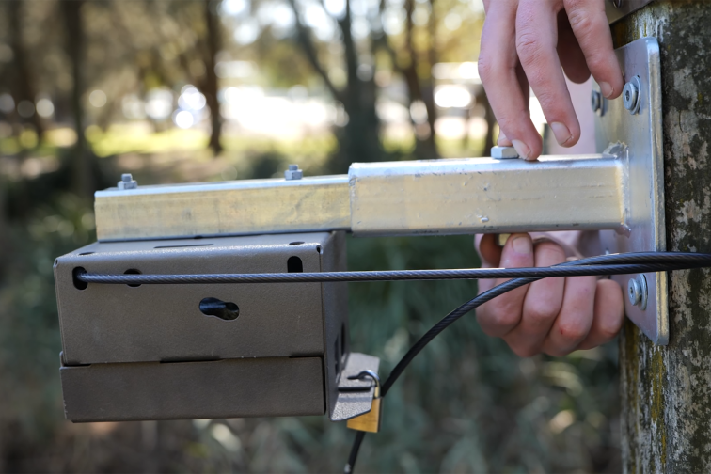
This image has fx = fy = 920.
Q1. What size is the grey metal box at column 198, row 345 along its longest edge (millimeters)? Number only.
A1. 164

Q2. Range to the grey metal box at column 198, row 345 (millimeters)? Number only.
A2. 480

Q3. Test: the metal arm width greater than 53 mm? True or false?
A3. False

Q4. For my lab report, what is the width of the padlock (millimeters)? Number only.
A4. 20

Q5. how long is the thing, the aluminium mounting plate at column 640, row 179
Give it in millimeters. Number only.
A5. 154

Q6. Between the two, the metal arm and the padlock, which is the larger?
A6. metal arm

